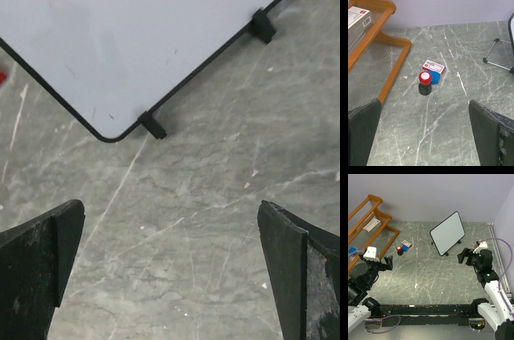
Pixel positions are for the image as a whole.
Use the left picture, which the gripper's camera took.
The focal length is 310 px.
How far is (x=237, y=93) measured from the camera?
0.33 meters

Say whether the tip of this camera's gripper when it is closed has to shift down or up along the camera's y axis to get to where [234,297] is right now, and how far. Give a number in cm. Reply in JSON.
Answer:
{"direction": "down", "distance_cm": 9.9}

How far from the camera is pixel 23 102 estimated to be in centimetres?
43.6

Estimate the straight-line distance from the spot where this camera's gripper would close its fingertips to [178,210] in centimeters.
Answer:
17.3

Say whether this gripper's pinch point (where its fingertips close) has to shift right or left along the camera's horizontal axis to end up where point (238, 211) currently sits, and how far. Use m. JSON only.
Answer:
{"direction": "right", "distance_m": 0.067}

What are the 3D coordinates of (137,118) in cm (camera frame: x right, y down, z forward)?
(-3.4, -5.4, 32.4)

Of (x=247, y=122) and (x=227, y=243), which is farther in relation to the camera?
(x=247, y=122)

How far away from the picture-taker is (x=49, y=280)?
0.11 metres

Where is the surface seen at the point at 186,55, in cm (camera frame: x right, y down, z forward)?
(1.6, -11.7, 31.3)

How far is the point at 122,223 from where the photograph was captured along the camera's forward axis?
33.8cm

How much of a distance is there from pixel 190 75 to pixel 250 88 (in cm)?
6.7

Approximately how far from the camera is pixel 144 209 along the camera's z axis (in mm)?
334

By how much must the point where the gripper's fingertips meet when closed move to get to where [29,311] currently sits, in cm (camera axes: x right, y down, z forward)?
(-4.5, 2.7, -5.1)

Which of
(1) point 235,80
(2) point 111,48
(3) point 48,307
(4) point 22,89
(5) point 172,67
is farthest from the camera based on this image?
(4) point 22,89

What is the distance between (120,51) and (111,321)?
0.877 feet

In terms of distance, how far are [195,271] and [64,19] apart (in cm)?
26.0

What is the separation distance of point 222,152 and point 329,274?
0.827 feet

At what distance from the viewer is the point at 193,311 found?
290 millimetres

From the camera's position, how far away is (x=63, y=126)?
0.40 metres

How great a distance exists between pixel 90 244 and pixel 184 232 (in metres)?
0.11

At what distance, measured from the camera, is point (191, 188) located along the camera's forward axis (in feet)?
1.05

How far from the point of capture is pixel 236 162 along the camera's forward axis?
0.31 m

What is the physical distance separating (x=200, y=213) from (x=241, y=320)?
10.5cm

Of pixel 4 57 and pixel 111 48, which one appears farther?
pixel 4 57

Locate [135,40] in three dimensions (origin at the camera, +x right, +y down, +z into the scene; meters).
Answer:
(-0.033, -0.124, 0.294)

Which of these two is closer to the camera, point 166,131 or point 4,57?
point 166,131

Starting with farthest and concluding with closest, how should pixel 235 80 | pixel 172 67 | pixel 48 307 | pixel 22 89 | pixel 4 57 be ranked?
pixel 4 57 > pixel 22 89 > pixel 235 80 > pixel 172 67 > pixel 48 307
